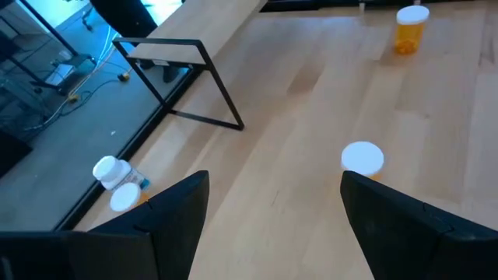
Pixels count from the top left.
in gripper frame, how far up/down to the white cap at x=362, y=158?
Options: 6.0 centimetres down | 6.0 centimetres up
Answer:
6.0 centimetres down
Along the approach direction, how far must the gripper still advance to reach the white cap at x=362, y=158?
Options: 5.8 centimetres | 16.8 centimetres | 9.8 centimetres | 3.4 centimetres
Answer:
16.8 centimetres
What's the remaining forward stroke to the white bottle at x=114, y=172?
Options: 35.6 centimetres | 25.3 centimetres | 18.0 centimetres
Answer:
25.3 centimetres
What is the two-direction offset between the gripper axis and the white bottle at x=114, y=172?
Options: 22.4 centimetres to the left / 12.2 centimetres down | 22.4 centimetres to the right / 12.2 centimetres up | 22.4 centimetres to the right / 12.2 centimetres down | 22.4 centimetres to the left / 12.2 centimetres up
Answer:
22.4 centimetres to the left / 12.2 centimetres down
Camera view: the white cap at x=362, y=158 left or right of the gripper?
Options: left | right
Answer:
right
